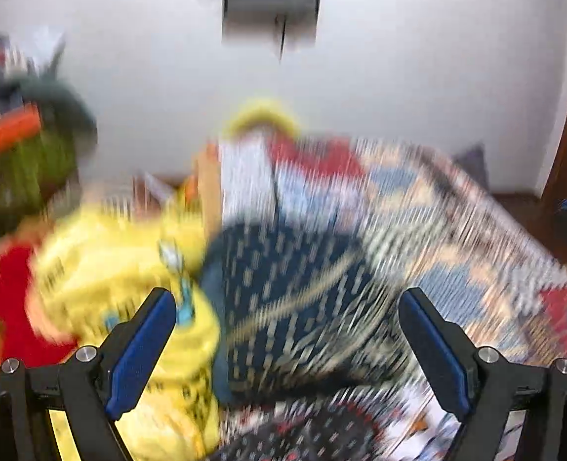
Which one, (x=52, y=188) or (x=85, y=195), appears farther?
(x=52, y=188)

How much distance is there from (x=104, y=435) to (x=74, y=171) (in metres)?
1.560

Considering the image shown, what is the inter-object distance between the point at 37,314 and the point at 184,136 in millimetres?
1168

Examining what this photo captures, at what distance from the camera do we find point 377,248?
20.53 inches

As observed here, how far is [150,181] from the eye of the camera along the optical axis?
85.0 centimetres

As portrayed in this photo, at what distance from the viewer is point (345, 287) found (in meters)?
0.379

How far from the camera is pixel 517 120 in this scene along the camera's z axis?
141.4cm

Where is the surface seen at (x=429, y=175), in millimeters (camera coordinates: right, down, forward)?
(366, -134, 688)

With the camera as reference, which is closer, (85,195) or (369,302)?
(369,302)

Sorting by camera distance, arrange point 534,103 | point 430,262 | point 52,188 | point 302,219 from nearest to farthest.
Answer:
point 430,262, point 302,219, point 52,188, point 534,103

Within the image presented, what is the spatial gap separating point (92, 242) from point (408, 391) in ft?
1.553

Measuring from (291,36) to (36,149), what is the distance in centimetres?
118.1

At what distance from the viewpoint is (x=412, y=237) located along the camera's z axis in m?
0.522

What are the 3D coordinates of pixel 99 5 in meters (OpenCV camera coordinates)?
(-0.829, -0.975, 0.875)

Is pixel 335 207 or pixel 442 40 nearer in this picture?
pixel 335 207

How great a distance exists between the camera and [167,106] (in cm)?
123.1

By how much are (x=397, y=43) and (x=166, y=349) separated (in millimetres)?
1464

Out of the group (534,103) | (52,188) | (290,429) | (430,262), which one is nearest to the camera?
(290,429)

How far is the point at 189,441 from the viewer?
261 millimetres

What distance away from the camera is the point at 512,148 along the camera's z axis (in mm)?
1542

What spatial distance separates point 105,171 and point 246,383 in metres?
1.471

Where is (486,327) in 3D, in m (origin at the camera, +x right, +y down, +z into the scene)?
(0.287, 0.144, 0.345)

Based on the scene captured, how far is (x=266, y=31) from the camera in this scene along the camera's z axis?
108.4 cm
